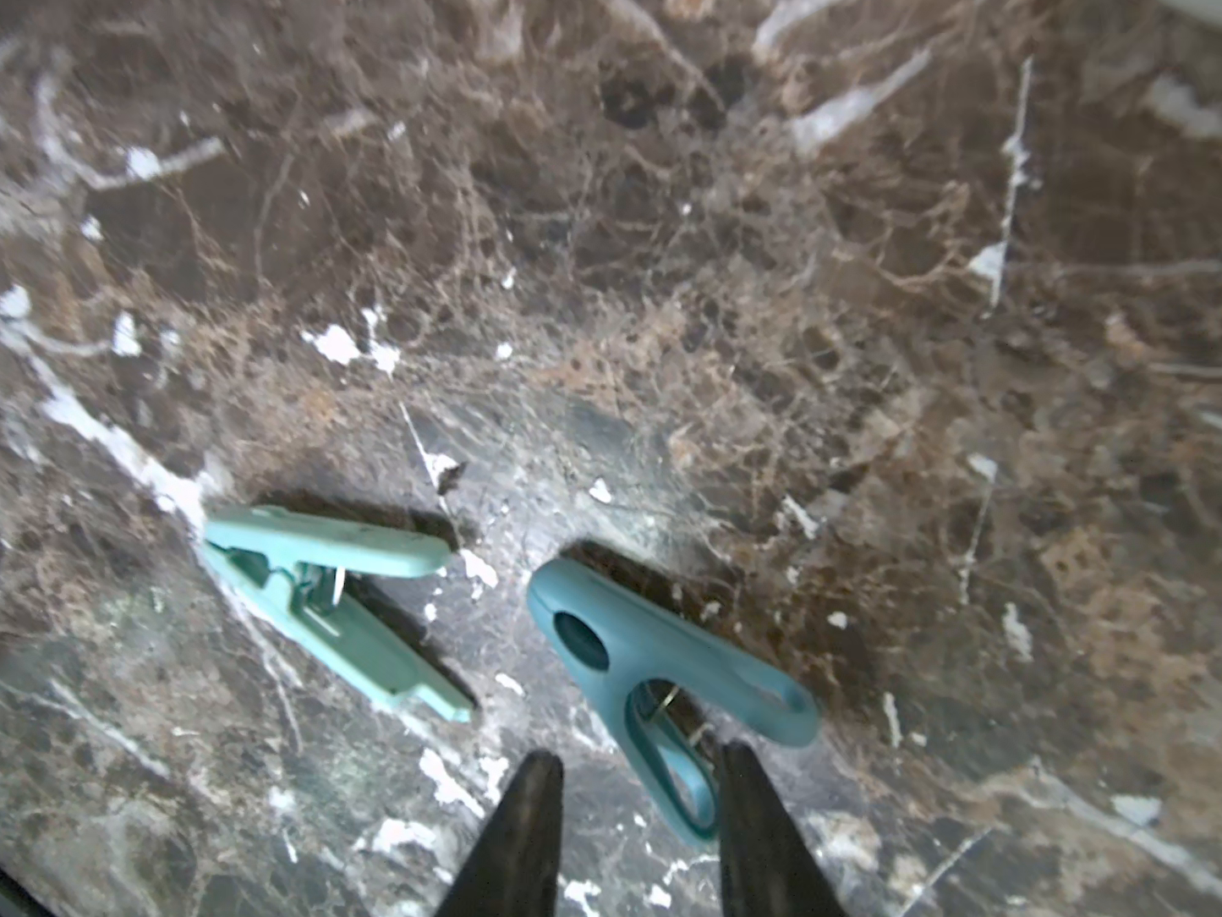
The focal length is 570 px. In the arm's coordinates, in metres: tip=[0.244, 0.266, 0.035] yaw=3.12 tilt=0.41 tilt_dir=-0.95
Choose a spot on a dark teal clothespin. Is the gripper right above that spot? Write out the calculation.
Dark teal clothespin: at (661, 656)
Spot straight below the gripper: (659, 726)
Error right in the image ~ 0.001 m
Error up in the image ~ 0.016 m
Image right, in the arm's axes = (cos(yaw), sin(yaw)) = (cos(3.12), sin(3.12)) = (-1.000, 0.022)
Image up, in the arm's axes = (-sin(yaw), cos(yaw)) = (-0.022, -1.000)
Move = error right * image right + error up * image up = 0.001 * (-1.000, 0.022) + 0.016 * (-0.022, -1.000) = (-0.001, -0.016) m
Goal = tip + move = (0.244, 0.266) + (-0.001, -0.016) = (0.243, 0.250) m
Length of the move = sqrt((-0.001)**2 + (-0.016)**2) = 0.016 m
Lined up (within 0.02 m)? 0.016 < 0.02, so yes
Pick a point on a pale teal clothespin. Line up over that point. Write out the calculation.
Pale teal clothespin: at (327, 602)
Spot straight below the gripper: (659, 726)
Error right in the image ~ -0.077 m
Error up in the image ~ 0.015 m
Image right, in the arm's axes = (cos(yaw), sin(yaw)) = (cos(3.12), sin(3.12)) = (-1.000, 0.022)
Image up, in the arm's axes = (-sin(yaw), cos(yaw)) = (-0.022, -1.000)
Move = error right * image right + error up * image up = -0.077 * (-1.000, 0.022) + 0.015 * (-0.022, -1.000) = (0.077, -0.017) m
Goal = tip + move = (0.244, 0.266) + (0.077, -0.017) = (0.321, 0.249) m
Length of the move = sqrt(0.077**2 + (-0.017)**2) = 0.079 m
Lined up before moving (within 0.02 m)? 0.079 >= 0.02, so no
